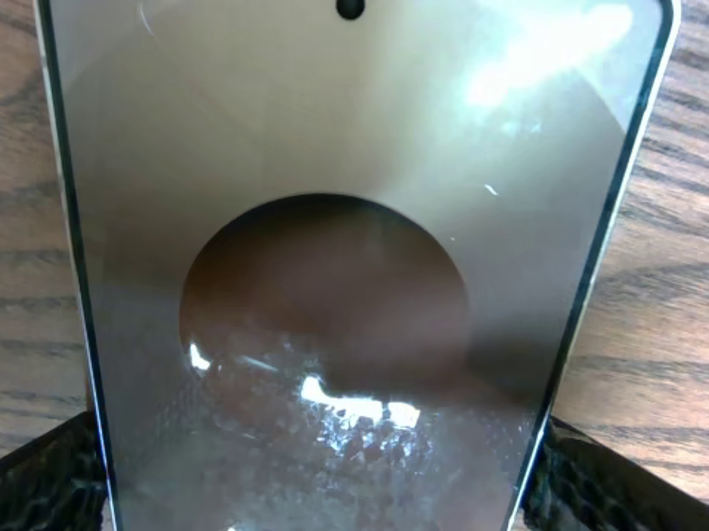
[request] If you measured straight from pixel column 433, row 357 to pixel column 36, row 270 with a ruler, what would you get? Reply in plain English.
[reply] As the crow flies, pixel column 433, row 357 to pixel column 36, row 270 is 0.070 m.
[request] Estimate depth: pixel column 433, row 357. Reply in plain English.
[reply] Relative to the camera, pixel column 433, row 357 sits at a depth of 0.082 m.
[request] How far back from the lens is pixel column 646, row 201? Reply in plain English.
[reply] As far as I can tell, pixel column 646, row 201 is 0.079 m from the camera.
[request] What depth does the camera see pixel column 285, row 211 at? Reply in plain English.
[reply] In camera coordinates, pixel column 285, row 211 has a depth of 0.072 m.
